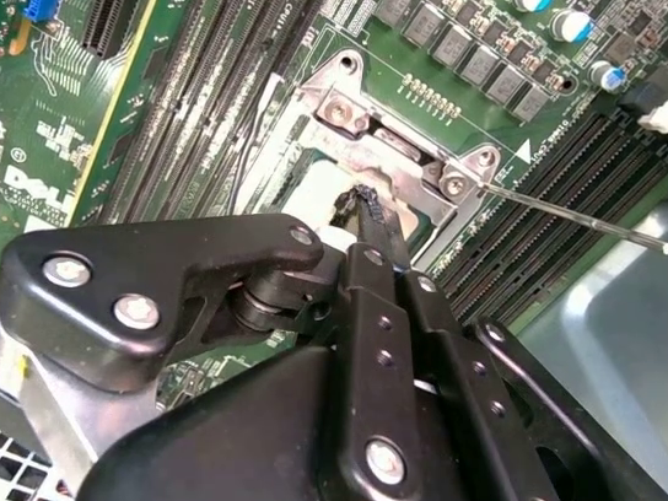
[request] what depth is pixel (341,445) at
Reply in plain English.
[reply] Maybe 6.3 cm.
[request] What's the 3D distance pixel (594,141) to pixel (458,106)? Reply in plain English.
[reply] Just about 4.8 cm.
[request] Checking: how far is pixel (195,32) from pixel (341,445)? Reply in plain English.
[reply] Looks like 13.2 cm.
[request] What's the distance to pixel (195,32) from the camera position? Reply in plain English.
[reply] Close to 14.8 cm.
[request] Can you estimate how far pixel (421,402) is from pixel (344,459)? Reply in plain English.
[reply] Close to 3.5 cm.
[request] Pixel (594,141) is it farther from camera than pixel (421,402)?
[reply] Yes
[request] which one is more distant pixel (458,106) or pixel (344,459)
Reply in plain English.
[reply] Pixel (458,106) is more distant.
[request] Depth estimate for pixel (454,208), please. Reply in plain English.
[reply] 17.0 cm.
